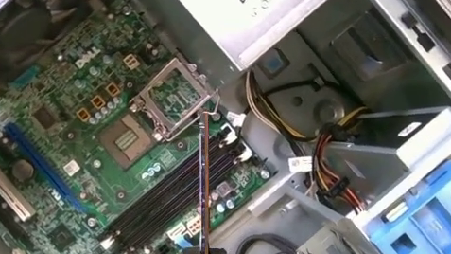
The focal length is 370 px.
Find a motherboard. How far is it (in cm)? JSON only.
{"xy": [78, 163], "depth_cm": 36.2}
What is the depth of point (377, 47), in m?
0.213
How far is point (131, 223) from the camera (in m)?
0.357
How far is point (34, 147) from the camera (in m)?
0.361
